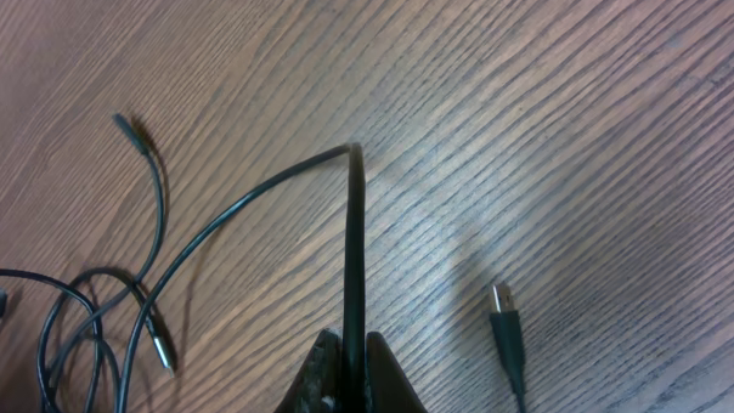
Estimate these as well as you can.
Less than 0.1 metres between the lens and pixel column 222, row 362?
nope
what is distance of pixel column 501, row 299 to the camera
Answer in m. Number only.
0.202
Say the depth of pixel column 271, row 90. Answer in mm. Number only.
252
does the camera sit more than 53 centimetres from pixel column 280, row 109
nope
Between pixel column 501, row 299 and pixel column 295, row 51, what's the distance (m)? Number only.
0.191
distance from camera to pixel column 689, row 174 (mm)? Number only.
180
